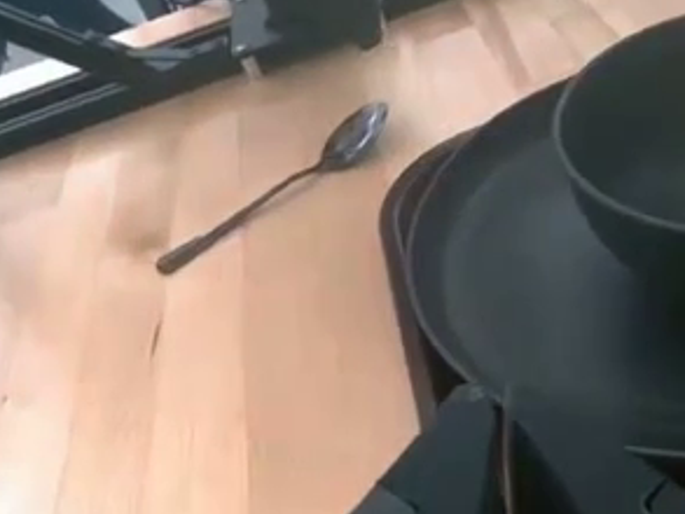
The camera is separated from the spot at pixel (92,370) by 420 mm.
How much farther the spot at pixel (403,176) is than the spot at pixel (347,447) from the camera: 94 mm.
The camera sees the spot at pixel (241,127) at a depth of 569 mm.
The spot at pixel (485,353) lies at roughly 307 mm from the camera.
